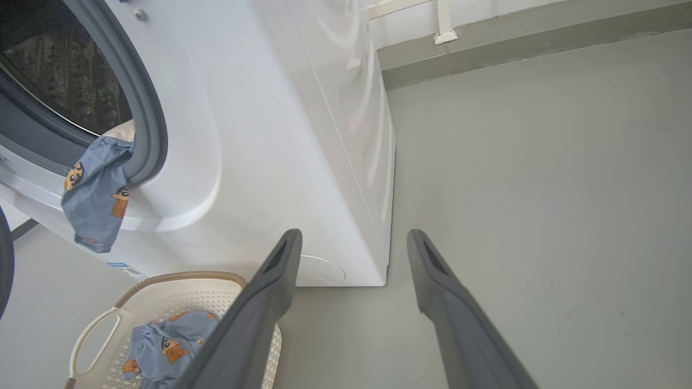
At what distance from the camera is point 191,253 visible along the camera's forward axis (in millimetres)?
431

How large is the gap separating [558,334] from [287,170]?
1.272 feet

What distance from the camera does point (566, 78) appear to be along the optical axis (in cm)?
63.0

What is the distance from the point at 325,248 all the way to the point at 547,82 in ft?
2.270

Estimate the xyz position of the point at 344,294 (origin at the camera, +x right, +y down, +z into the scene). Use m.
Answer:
(-0.003, 0.179, 0.457)

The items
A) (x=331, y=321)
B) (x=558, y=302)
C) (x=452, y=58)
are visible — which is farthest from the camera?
(x=452, y=58)

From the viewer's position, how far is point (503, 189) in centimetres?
48.8

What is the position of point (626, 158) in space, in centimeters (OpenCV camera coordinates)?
(49.2, -5.8, 44.2)

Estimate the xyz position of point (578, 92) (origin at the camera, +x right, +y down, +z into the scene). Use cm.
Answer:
(53.2, -22.7, 58.7)

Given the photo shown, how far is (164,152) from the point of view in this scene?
29.1cm

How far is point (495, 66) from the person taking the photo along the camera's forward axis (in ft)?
2.519

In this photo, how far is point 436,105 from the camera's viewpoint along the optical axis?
0.739 meters

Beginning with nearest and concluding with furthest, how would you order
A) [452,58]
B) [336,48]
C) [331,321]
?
[336,48], [331,321], [452,58]

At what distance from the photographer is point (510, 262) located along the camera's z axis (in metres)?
0.399

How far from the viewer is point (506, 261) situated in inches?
15.85

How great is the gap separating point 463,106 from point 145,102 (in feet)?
2.248

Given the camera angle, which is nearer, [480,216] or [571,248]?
[571,248]

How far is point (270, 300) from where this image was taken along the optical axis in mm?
73

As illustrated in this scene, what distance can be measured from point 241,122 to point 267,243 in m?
0.200

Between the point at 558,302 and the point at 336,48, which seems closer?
the point at 336,48

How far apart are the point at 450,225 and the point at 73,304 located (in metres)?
0.944

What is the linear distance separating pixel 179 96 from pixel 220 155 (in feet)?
0.201

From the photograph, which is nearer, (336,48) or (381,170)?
(336,48)
